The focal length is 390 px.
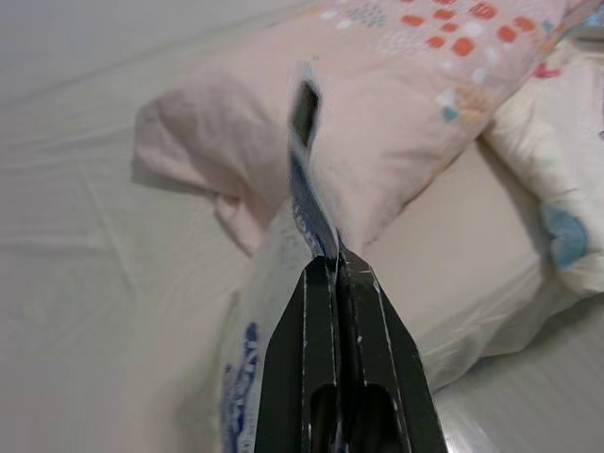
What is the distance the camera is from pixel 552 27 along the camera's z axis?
0.53m

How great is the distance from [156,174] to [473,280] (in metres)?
0.49

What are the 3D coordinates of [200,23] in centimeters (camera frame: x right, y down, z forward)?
(-23.9, -47.2, 87.8)

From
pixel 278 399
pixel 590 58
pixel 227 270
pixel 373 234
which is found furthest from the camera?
pixel 590 58

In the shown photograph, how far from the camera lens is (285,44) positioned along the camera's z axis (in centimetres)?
51.3

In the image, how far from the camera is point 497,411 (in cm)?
81.1

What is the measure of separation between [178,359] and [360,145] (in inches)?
12.51

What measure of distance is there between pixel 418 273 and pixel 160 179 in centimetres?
41.6

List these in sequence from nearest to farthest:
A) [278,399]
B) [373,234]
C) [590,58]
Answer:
[278,399]
[373,234]
[590,58]

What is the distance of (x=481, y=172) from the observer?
540 mm

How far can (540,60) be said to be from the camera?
54.2 centimetres

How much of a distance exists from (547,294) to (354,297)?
536 mm

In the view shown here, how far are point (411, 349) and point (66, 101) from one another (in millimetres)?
951

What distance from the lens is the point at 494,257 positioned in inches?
18.63

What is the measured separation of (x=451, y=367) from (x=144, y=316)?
0.41 metres

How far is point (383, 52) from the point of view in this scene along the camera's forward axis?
1.584 ft

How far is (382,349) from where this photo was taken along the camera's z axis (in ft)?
0.23

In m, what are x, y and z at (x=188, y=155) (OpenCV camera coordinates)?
(-0.169, -0.106, 0.558)

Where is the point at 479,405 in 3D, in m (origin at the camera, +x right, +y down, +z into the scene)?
(0.375, 0.378, 0.819)

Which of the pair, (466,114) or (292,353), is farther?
(466,114)

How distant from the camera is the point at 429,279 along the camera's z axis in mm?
463

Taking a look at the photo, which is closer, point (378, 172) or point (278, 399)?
point (278, 399)

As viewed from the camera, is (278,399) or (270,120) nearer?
(278,399)
